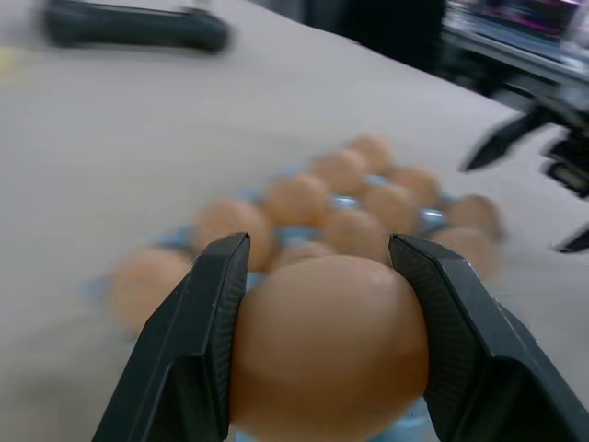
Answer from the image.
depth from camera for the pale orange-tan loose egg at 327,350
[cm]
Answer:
6.9 centimeters
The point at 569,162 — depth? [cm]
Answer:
26.3 centimeters
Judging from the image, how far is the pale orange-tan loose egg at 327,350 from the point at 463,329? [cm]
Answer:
2.5 centimeters
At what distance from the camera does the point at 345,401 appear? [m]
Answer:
0.068 meters
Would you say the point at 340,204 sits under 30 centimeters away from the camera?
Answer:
yes
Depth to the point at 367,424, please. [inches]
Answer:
2.8 inches
